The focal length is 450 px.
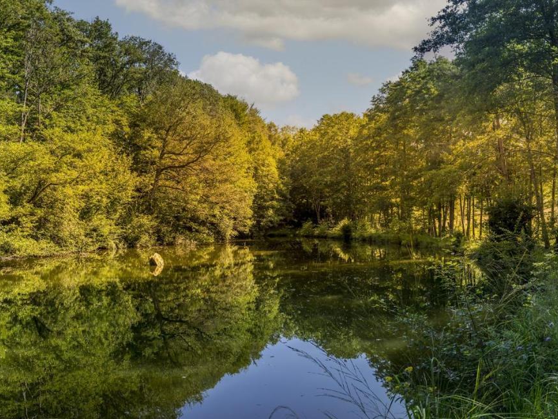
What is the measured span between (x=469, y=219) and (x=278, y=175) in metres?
22.6

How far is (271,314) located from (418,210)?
24.0 meters

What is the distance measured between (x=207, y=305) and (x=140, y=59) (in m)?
30.1

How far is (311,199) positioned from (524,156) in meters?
30.7

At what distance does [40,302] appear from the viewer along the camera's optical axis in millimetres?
12626

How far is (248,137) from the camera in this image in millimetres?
44447

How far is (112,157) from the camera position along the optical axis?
92.5 feet

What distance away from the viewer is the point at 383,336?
8860 mm

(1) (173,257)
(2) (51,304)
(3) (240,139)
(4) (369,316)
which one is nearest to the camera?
(4) (369,316)

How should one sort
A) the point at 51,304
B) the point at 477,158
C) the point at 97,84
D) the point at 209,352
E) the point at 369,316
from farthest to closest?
the point at 97,84 > the point at 477,158 > the point at 51,304 > the point at 369,316 > the point at 209,352

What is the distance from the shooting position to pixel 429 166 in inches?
1044

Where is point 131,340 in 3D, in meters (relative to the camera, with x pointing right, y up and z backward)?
(-2.99, -2.66, -9.14)

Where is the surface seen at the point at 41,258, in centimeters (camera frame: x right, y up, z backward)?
(-1247, -258, -2359)

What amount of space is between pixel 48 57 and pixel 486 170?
2558cm

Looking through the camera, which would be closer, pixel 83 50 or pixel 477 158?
pixel 477 158

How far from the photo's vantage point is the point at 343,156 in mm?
41486

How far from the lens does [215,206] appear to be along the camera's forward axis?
1332 inches

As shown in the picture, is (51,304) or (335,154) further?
(335,154)

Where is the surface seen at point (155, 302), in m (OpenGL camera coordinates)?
(-3.53, -2.66, -12.90)

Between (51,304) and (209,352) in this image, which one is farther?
(51,304)

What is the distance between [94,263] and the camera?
2247cm

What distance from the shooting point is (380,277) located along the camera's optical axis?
1606 centimetres

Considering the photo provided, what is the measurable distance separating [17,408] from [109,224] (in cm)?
2283
